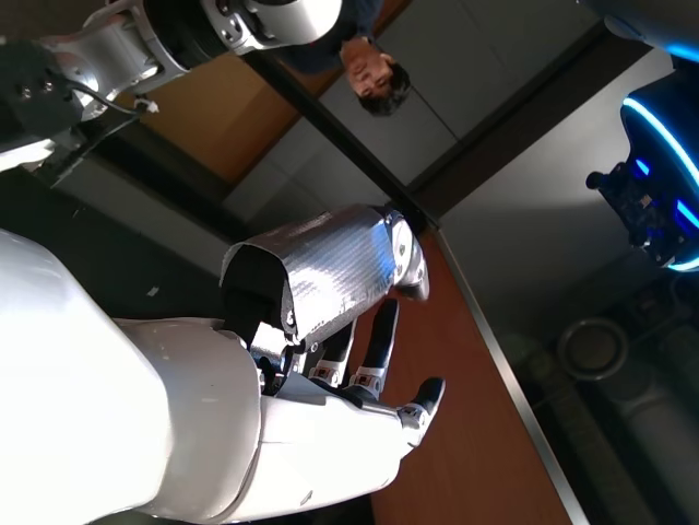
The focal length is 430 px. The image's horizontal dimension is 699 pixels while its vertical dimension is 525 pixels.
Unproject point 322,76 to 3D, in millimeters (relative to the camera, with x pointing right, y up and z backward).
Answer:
(-164, 1015, -2299)

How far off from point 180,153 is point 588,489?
3317mm

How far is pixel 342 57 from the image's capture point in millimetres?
1602

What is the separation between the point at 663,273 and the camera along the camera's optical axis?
2.848 m

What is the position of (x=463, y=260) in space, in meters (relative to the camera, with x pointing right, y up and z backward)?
(0.667, 0.026, -2.598)

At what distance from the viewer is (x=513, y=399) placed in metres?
0.523

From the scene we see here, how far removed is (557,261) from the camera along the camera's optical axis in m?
2.655

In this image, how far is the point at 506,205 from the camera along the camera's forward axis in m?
2.346

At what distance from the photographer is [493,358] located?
1.897 feet

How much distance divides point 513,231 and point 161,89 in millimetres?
2161

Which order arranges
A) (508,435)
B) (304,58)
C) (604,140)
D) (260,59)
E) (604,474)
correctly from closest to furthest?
(508,435)
(260,59)
(304,58)
(604,140)
(604,474)

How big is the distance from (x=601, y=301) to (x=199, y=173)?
280.9cm

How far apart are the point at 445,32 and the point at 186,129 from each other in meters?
1.561

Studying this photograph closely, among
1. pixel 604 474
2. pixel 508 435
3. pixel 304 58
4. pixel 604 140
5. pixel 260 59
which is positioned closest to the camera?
pixel 508 435

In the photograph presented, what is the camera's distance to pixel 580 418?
9.544ft

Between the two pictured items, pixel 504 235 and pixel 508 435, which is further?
pixel 504 235

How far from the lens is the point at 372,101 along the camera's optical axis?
159.1cm

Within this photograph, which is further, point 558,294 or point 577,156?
point 558,294

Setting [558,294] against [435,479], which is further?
[558,294]

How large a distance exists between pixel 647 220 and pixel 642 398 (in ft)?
9.888

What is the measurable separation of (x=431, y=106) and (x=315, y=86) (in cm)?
64.5

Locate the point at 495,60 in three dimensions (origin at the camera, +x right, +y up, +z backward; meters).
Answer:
(0.732, 1.053, -2.197)

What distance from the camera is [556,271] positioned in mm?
2713
